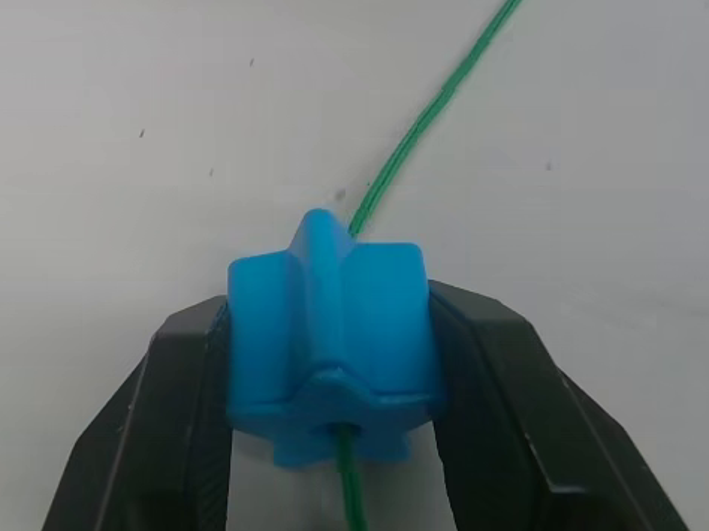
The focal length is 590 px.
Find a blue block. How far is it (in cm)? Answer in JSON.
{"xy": [331, 332], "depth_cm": 7.8}
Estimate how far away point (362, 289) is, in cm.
8.6
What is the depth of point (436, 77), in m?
0.144
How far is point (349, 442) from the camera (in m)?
0.093
